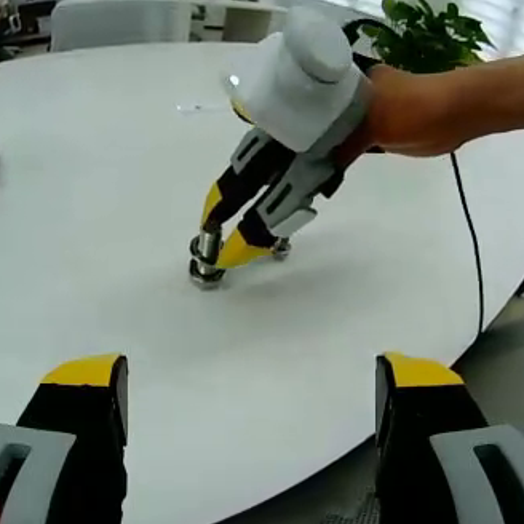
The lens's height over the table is 10.4 inches.
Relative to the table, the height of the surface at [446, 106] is 8.7 inches.
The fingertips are 5.8 inches off the table.
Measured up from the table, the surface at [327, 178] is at 5.9 inches.
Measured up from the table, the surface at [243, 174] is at 4.3 inches.
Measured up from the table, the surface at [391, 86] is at 8.6 inches.
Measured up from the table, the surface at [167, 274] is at 0.0 inches.
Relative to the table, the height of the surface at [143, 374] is 0.0 inches.
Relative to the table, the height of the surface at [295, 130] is 7.3 inches.
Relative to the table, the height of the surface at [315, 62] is 9.0 inches.
